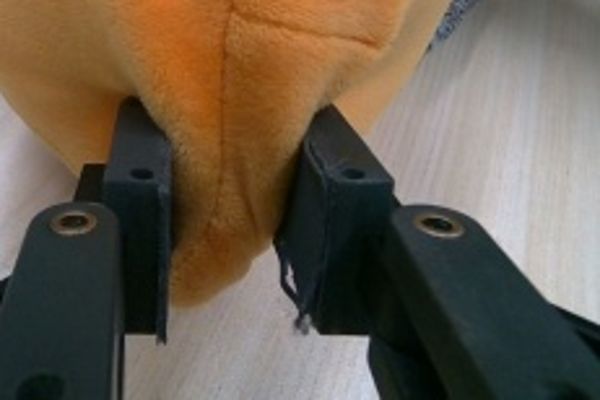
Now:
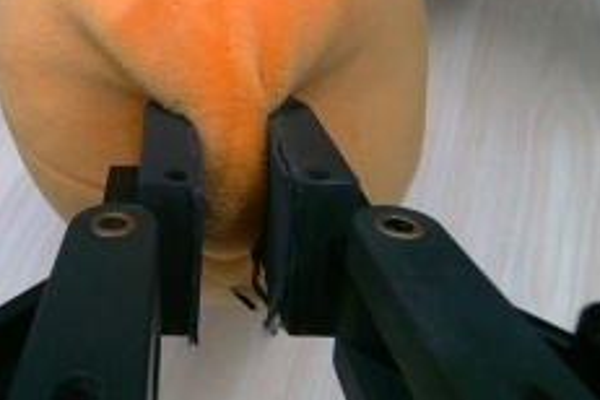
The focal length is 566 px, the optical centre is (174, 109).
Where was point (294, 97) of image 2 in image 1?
moved
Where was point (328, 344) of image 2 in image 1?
[368, 352]
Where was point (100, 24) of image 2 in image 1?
moved
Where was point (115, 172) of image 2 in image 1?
on the gripper
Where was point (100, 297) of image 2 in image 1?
on the gripper
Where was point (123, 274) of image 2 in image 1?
on the gripper
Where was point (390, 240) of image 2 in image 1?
on the gripper
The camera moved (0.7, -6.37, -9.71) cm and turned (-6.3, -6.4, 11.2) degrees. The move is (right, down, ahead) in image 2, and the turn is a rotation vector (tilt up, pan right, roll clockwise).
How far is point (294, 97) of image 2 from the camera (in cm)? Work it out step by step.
In image 1: it moved, so can't triangulate
Depth ≈ 10.4 cm
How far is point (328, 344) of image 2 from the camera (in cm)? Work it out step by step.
In image 1: (368, 352)
Lens distortion: small
Without the rotation = (368, 352) rotated by (6.3, 6.4, -11.2) degrees = (472, 243)
Disparity in x = 472 − 328 = 144 px
Pixels from centre = 472 − 174 = 298 px
Depth = (focal length × move right − pixels from centre × move ahead) ÷ disparity = (566 × 0.7 − 298 × (-9.71)) ÷ 144 = (396.2 − (-2893.58)) ÷ 144 = 3289.78 ÷ 144 = 22.8 cm
